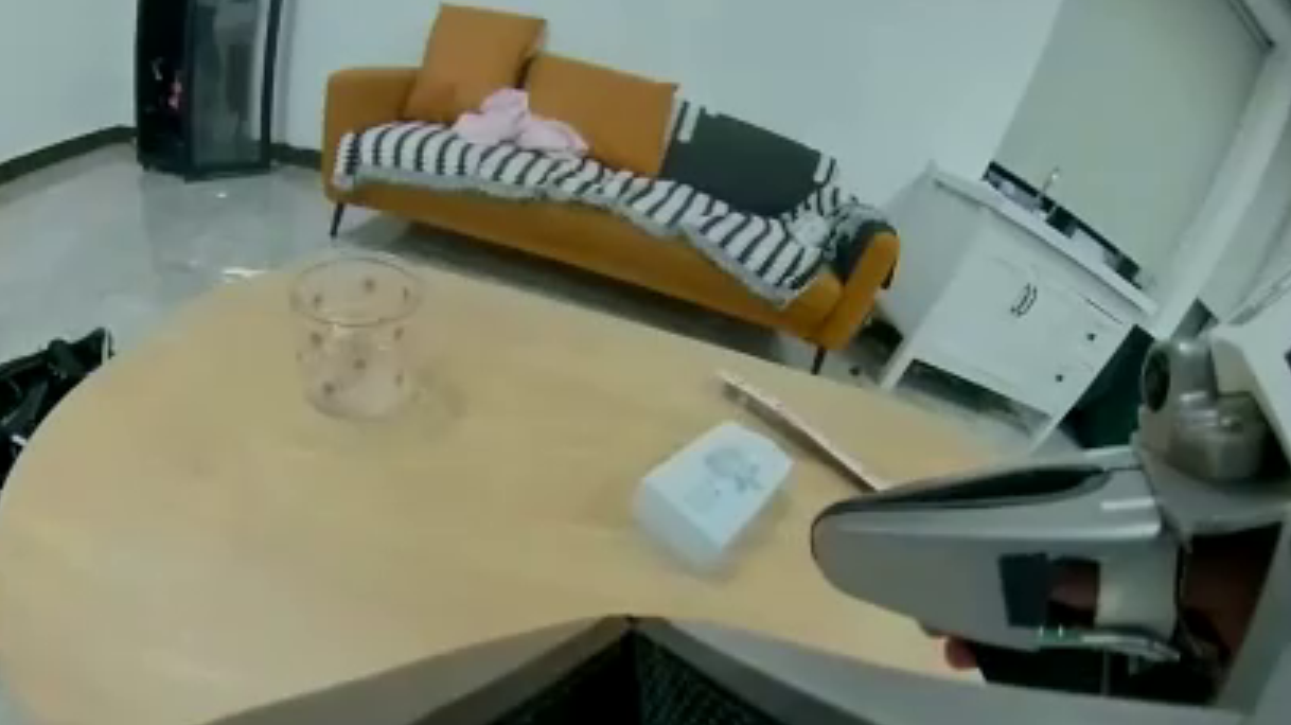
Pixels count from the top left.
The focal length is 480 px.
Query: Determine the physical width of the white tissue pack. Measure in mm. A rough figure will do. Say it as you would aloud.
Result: Seventy millimetres.
